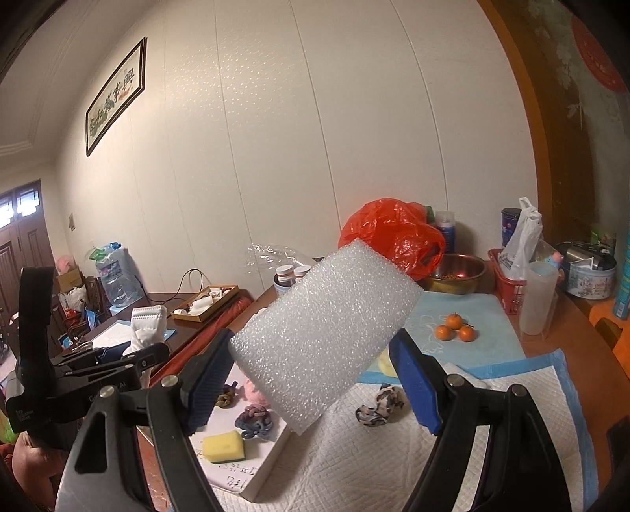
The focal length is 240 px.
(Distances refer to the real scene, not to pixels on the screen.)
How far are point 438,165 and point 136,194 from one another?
161.0 centimetres

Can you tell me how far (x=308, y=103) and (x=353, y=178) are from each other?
1.076 feet

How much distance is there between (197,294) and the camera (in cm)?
109.6

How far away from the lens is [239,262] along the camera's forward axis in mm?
1081

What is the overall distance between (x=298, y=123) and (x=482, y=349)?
88.0cm

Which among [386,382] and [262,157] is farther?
[262,157]

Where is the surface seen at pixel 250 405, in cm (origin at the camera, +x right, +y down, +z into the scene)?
(-11.3, 24.9, 37.4)

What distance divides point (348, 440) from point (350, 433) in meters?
0.013

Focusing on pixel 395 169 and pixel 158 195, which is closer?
pixel 395 169

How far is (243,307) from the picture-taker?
103.3cm

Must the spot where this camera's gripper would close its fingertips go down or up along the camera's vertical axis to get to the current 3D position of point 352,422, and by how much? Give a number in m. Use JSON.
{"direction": "down", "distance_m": 0.201}

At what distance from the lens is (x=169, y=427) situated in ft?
0.148

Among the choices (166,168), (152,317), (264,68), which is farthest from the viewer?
(166,168)

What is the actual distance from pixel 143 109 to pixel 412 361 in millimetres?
1669

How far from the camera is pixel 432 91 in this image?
0.581 metres

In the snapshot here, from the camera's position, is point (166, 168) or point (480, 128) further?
point (166, 168)

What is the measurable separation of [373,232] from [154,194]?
1.218 meters

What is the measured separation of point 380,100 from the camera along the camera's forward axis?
25.81 inches

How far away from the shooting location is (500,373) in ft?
0.963

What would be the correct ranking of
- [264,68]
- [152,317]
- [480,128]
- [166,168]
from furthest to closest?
[166,168] > [264,68] > [480,128] > [152,317]

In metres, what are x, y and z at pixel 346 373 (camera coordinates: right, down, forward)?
(0.014, 0.044, 0.093)

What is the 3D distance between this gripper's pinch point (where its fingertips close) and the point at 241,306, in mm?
974

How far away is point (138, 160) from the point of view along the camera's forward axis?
1086 mm

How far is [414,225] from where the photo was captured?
0.556 metres

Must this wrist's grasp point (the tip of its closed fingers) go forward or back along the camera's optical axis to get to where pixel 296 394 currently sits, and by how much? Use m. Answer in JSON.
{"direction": "back", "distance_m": 0.042}

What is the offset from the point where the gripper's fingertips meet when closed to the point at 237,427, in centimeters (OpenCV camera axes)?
(-12.2, 22.0, 18.2)

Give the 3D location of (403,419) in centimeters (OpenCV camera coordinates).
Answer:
(13.4, 22.9, 29.2)
